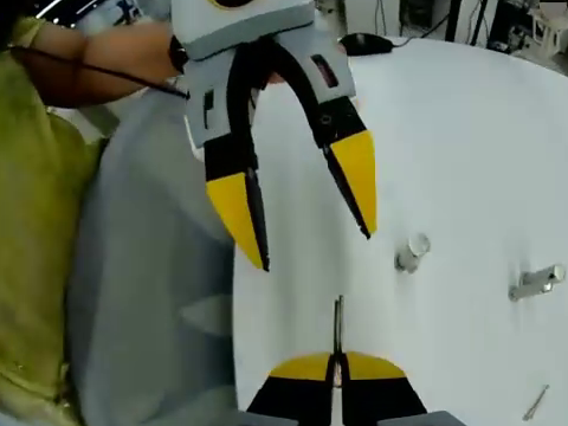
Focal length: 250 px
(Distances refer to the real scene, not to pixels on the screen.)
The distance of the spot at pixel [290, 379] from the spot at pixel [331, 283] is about 18 centimeters.
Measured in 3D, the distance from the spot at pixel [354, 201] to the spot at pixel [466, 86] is 40 centimeters.
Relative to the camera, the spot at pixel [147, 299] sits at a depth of 22 centimeters.
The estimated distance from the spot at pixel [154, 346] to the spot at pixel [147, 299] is 5 centimeters.
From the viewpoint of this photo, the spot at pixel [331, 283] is 24 centimeters away.
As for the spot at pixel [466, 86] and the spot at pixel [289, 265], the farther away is the spot at pixel [466, 86].
